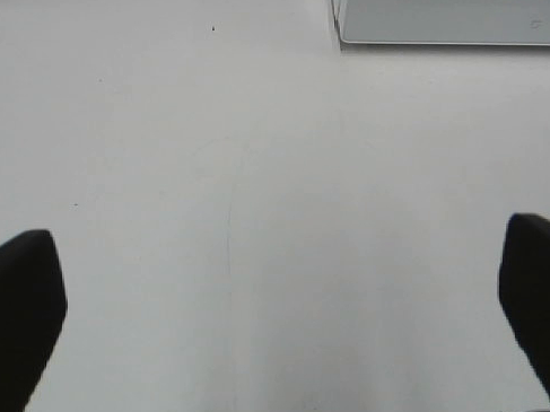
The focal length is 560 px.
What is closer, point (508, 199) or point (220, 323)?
point (220, 323)

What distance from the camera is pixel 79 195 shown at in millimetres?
429

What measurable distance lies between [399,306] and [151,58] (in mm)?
315

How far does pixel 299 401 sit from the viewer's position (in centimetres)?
35.1

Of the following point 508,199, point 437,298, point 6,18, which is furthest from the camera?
point 6,18

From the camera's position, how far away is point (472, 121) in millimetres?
482

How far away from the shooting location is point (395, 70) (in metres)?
0.516

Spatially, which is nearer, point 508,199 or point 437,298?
point 437,298

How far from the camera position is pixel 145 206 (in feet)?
1.396

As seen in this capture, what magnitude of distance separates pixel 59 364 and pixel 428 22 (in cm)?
40.4

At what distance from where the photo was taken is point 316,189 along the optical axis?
17.24 inches

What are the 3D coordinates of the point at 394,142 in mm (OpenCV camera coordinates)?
(101, -53, 466)

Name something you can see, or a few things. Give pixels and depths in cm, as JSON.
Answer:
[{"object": "bare table", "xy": [264, 139], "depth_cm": 46.5}]

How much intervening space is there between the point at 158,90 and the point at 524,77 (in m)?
0.339

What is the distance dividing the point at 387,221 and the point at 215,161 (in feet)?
0.475

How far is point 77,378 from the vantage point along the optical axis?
1.168 ft

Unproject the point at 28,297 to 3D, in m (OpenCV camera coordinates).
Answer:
(-0.047, 0.017, 0.110)

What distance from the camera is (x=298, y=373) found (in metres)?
0.361
